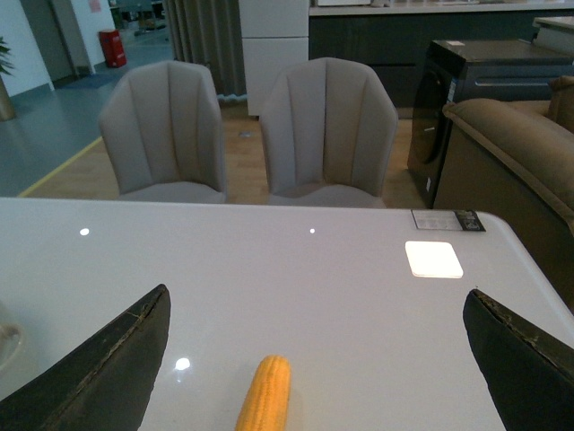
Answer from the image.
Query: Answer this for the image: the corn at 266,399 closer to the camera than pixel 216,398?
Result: yes
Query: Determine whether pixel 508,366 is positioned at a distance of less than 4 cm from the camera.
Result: no
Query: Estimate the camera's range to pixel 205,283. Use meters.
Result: I'd say 0.607 m.
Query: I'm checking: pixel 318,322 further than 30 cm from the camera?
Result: yes
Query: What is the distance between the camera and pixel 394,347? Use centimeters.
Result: It's 49.0 cm away.
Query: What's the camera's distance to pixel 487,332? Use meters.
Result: Estimated at 0.089 m.
